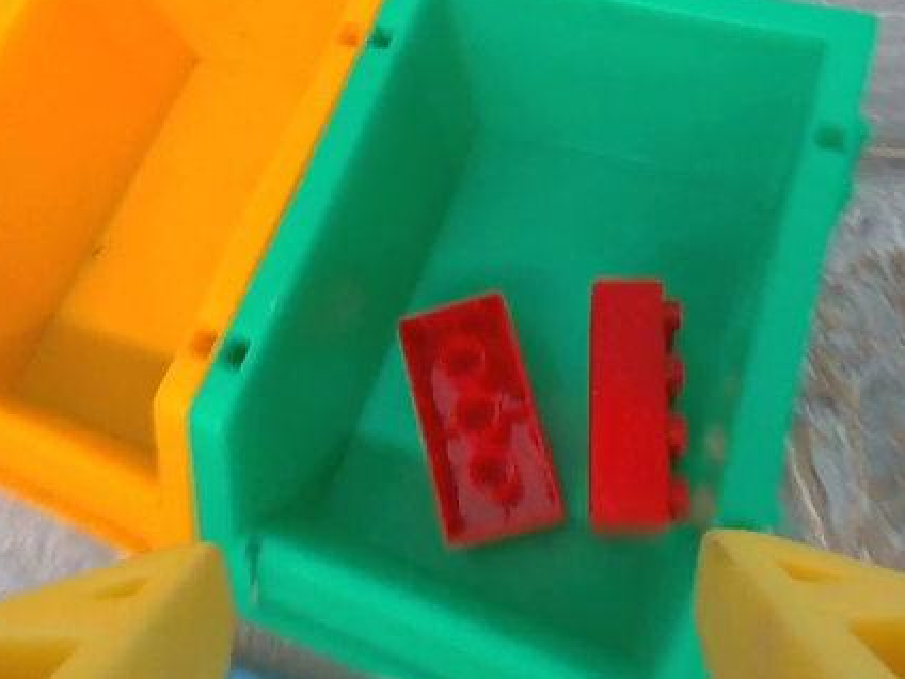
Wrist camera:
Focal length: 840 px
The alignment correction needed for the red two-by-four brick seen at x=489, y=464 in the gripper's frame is 0.4 inches to the right and 2.8 inches down.
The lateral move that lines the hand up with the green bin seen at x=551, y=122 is 1.2 inches to the right.
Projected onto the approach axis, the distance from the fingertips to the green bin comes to 7.3 inches.
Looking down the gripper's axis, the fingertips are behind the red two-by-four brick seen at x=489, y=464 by 4.3 inches.
